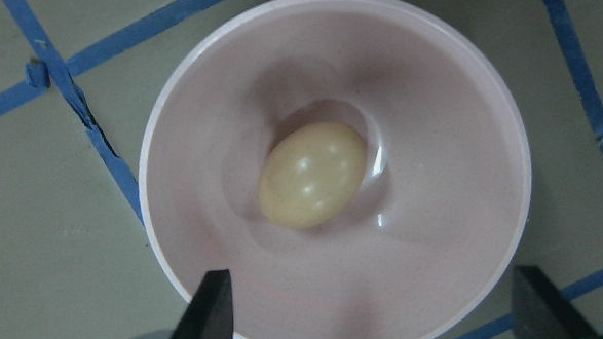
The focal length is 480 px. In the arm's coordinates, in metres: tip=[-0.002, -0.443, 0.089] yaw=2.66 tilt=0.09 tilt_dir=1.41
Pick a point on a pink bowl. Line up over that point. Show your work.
Pink bowl: pixel (384, 276)
Spot straight below the gripper: (350, 190)
Offset right in the picture ≈ 0.014 m
Offset up in the picture ≈ -0.032 m
Picture right, in the arm's axes = (cos(yaw), sin(yaw)) = (cos(2.66), sin(2.66)) = (-0.886, 0.463)
Picture up, in the arm's axes = (-sin(yaw), cos(yaw)) = (-0.463, -0.886)
Move = offset right · picture right + offset up · picture up = 0.014 · (-0.886, 0.463) + (-0.032) · (-0.463, -0.886) = (0.002, 0.035) m
Goal = tip + move = (-0.002, -0.443) + (0.002, 0.035) = (0.000, -0.408) m
Length of the move = √(0.002² + 0.035²) = 0.035 m
Lined up before moving (within 0.02 m)? 0.035 ≥ 0.02, so no
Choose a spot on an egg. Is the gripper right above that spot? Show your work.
Egg: pixel (313, 171)
Spot straight below the gripper: (350, 190)
Offset right in the picture ≈ -0.019 m
Offset up in the picture ≈ 0.021 m
Picture right, in the arm's axes = (cos(yaw), sin(yaw)) = (cos(2.66), sin(2.66)) = (-0.886, 0.463)
Picture up, in the arm's axes = (-sin(yaw), cos(yaw)) = (-0.463, -0.886)
Move = offset right · picture right + offset up · picture up = -0.019 · (-0.886, 0.463) + 0.021 · (-0.463, -0.886) = (0.007, -0.027) m
Goal = tip + move = (-0.002, -0.443) + (0.007, -0.027) = (0.005, -0.470) m
Length of the move = √(0.007² + (-0.027)²) = 0.028 m
Lined up (within 0.02 m)? 0.028 ≥ 0.02, so no
